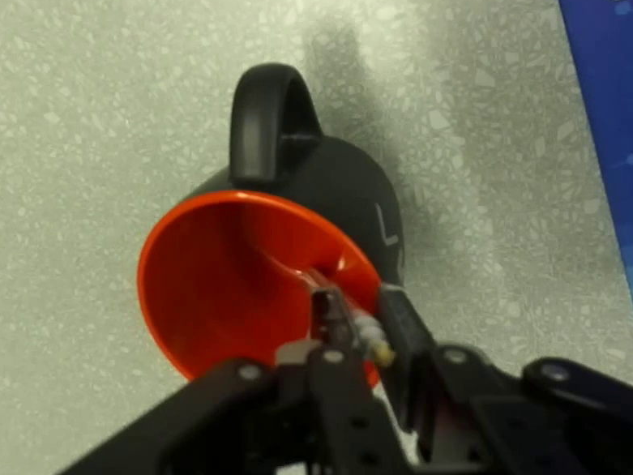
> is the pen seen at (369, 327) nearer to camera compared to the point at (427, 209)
yes
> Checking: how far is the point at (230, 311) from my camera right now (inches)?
approx. 9.3 in
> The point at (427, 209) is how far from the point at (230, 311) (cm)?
approx. 9.2 cm
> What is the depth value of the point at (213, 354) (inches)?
approx. 8.6 in
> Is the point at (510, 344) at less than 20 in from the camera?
yes
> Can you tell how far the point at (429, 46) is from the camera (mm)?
approx. 226 mm
